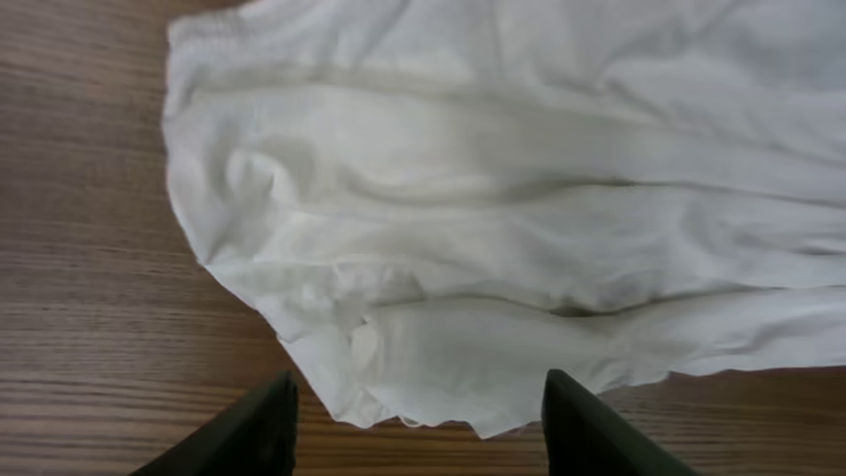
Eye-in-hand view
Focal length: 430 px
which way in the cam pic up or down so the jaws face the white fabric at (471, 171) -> Pointing the TCP at the white fabric means moving it in the image up.
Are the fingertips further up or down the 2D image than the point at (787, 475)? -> The fingertips are further up in the 2D image.
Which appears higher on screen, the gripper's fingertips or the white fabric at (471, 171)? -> The white fabric at (471, 171) is higher in the image.
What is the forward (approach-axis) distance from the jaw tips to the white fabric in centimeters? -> The fingertips would come level with the white fabric after a forward move of 11.7 cm.
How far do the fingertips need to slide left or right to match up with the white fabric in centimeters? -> The left/right displacement of the white fabric relative to the tool tip is 2.2 cm right.
